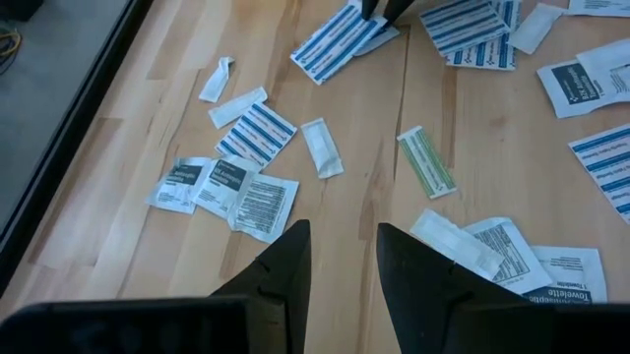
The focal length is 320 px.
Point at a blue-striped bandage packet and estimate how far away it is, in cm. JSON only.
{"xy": [261, 133], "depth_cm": 30.3}
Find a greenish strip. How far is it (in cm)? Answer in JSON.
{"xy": [429, 191], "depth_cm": 24.1}
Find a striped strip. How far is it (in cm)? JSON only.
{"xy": [322, 34], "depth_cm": 33.4}
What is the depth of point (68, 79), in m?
1.898
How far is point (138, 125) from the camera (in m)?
0.353
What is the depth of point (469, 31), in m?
0.288
